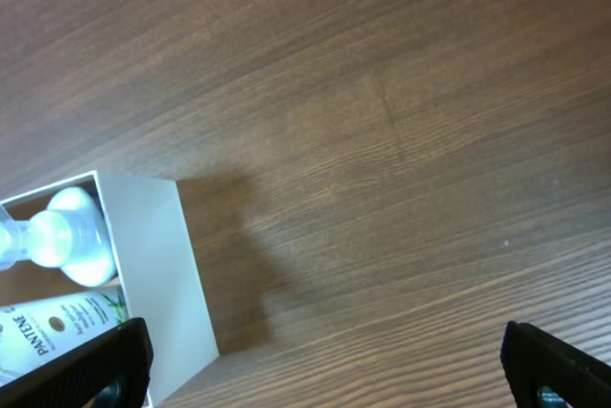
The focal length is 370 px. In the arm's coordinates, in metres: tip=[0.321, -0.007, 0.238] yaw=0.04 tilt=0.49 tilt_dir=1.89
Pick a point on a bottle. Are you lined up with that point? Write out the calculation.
Bottle: at (61, 239)
Going straight down, the gripper lands at: (376, 251)
Error right in the image ≈ -0.216 m
Error up in the image ≈ 0.015 m
Image right, in the arm's axes = (cos(yaw), sin(yaw)) = (cos(0.04), sin(0.04)) = (0.999, 0.040)
Image up, in the arm's axes = (-sin(yaw), cos(yaw)) = (-0.040, 0.999)
Move = error right × image right + error up × image up = -0.216 × (0.999, 0.040) + 0.015 × (-0.040, 0.999) = (-0.216, 0.006) m
New position = tip + move = (0.321, -0.007) + (-0.216, 0.006) = (0.105, -0.001) m
Length of the move = √((-0.216)² + 0.006²) = 0.216 m
Lined up (within 0.02 m)? 0.216 ≥ 0.02, so no
